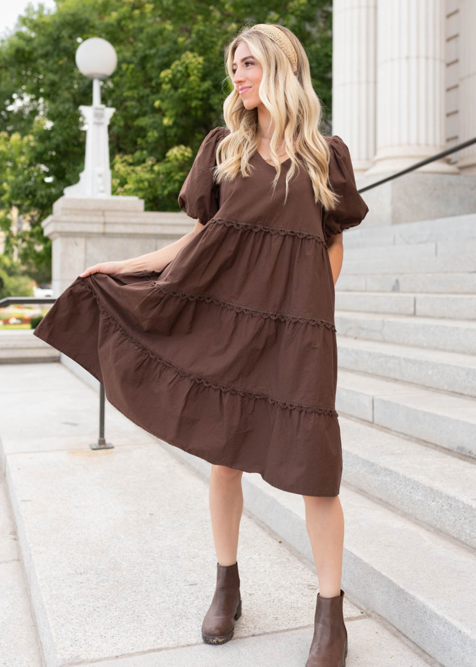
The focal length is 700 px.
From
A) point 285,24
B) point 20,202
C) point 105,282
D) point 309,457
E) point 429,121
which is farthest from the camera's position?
point 20,202

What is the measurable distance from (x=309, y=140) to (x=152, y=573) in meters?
1.91

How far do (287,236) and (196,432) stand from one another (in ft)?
2.31

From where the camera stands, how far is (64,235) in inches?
374

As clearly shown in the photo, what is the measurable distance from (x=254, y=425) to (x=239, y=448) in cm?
9

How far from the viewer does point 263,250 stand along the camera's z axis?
227 cm

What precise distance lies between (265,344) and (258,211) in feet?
1.41

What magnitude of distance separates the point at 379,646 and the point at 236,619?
0.53m

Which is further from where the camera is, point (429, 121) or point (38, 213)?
point (38, 213)

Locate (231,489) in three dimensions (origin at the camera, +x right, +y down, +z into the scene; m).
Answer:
(-0.02, 0.55, 2.49)

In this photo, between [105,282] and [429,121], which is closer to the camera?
[105,282]

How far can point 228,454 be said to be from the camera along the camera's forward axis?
7.41ft

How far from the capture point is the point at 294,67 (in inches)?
92.2

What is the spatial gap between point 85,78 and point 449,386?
18.3m

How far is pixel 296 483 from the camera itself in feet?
6.97

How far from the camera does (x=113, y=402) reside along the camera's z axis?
8.14ft

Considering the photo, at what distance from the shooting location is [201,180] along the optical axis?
2426 mm

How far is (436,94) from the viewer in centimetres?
981

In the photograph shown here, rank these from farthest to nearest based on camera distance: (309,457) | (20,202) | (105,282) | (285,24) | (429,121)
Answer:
(20,202), (285,24), (429,121), (105,282), (309,457)

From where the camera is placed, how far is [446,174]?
1000 centimetres

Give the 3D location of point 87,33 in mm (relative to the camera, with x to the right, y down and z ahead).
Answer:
(-4329, -8600, 20203)

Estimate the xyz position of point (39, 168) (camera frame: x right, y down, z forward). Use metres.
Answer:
(-5.87, -4.87, 20.84)

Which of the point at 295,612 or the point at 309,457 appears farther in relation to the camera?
the point at 295,612
